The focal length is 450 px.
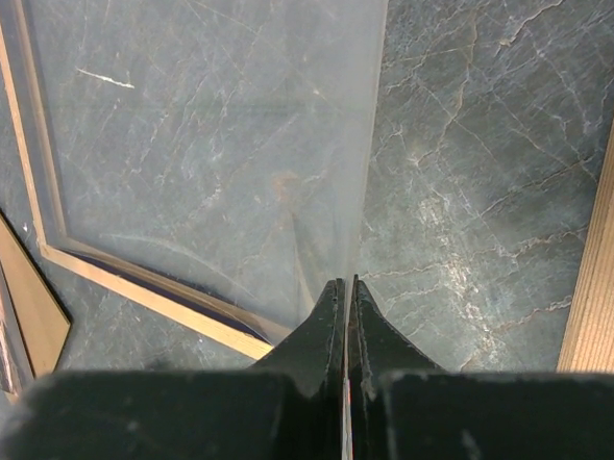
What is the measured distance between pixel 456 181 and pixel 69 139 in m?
0.319

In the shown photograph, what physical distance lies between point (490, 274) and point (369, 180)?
0.230 ft

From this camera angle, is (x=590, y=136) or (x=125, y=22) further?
(x=125, y=22)

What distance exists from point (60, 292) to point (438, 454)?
50.6cm

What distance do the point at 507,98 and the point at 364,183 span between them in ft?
0.246

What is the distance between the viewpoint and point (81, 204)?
392 millimetres

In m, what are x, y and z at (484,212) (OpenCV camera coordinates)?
(0.074, -0.007, 0.182)

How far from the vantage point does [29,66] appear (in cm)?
38.4

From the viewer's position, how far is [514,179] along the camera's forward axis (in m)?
0.172

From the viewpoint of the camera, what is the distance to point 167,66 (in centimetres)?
28.2

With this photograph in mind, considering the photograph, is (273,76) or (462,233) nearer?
(462,233)

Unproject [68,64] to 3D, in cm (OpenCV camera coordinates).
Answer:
(-17.3, -12.2, 34.9)

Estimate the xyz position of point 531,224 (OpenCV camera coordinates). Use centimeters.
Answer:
(8.9, -0.2, 17.1)

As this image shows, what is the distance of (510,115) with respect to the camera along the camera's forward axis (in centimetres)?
16.7

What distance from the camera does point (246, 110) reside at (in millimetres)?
251

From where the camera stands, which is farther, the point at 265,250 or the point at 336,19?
the point at 265,250

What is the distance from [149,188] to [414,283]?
0.204 meters

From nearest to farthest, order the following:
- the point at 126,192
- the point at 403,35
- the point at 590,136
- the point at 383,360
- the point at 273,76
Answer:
the point at 383,360 < the point at 590,136 < the point at 403,35 < the point at 273,76 < the point at 126,192

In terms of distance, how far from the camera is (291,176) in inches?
9.57

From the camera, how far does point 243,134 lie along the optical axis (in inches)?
10.13

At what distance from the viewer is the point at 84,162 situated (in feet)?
1.218

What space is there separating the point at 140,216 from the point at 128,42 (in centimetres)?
11.9

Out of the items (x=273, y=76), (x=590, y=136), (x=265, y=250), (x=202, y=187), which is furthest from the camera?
(x=202, y=187)
